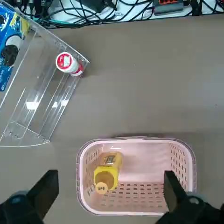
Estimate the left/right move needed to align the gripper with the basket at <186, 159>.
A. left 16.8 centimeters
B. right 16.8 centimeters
B. right 16.8 centimeters
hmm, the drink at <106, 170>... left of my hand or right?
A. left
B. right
A. left
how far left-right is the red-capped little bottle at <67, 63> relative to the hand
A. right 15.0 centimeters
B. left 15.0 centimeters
B. left 15.0 centimeters
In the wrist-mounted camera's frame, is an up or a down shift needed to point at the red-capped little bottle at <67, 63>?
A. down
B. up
B. up
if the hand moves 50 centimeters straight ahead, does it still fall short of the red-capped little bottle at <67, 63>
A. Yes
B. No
B. No
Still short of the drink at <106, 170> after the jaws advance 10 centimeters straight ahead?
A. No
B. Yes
B. Yes
